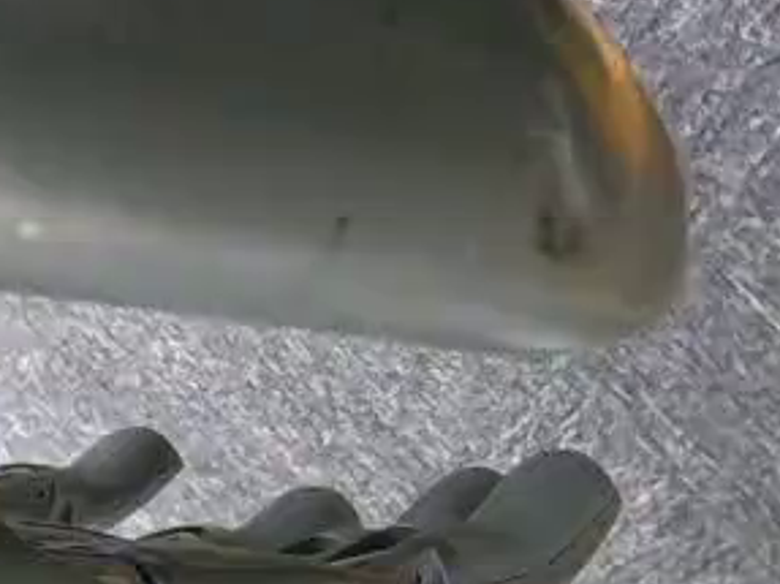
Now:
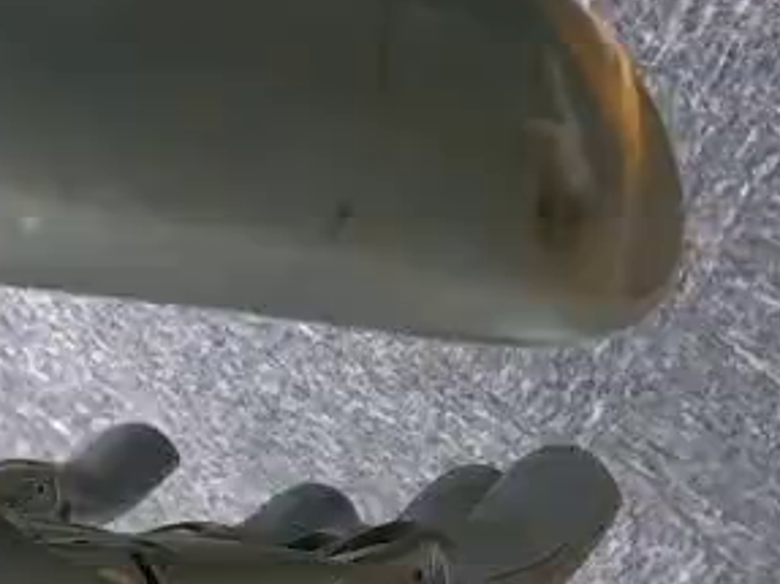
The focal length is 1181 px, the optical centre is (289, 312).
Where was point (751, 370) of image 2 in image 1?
[750, 311]
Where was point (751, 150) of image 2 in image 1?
out of view
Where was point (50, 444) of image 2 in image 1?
hidden
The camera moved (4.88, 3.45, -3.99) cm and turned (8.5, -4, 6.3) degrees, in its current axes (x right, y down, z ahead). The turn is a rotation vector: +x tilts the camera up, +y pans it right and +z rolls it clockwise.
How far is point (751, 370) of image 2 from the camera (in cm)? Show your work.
Match in image 1: (750, 311)
Lens distortion: small
Without the rotation = (750, 311) rotated by (-8.5, 4, -6.3) degrees = (859, 432)
Disparity in x = 859 - 751 = 108 px
Pixels from centre = 859 - 289 = 570 px
Depth = (focal length * move right - pixels from centre * move ahead) / disparity = (1181 * 4.88 - 570 * (-3.99)) / 108 = (5763.28 - (-2274.3)) / 108 = 8037.58 / 108 = 74.4 cm
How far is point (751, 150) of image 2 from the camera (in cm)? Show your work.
Match in image 1: out of view, so can't triangulate
Estimated depth ~ 69.8 cm
